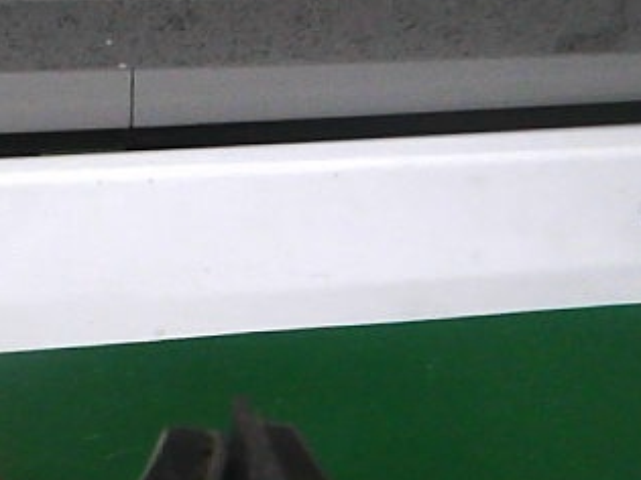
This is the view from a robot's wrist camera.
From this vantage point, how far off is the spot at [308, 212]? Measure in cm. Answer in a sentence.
The camera's distance to the spot at [308, 212] comes out to 49.7 cm.
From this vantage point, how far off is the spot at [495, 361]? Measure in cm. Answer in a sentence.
The camera's distance to the spot at [495, 361] comes out to 36.3 cm.
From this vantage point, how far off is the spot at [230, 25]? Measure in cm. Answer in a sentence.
The camera's distance to the spot at [230, 25] comes out to 46.1 cm.
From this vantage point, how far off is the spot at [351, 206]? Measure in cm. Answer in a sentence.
The camera's distance to the spot at [351, 206] comes out to 50.4 cm.
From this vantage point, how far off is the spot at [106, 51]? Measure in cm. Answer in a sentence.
The camera's distance to the spot at [106, 51] comes out to 45.6 cm.
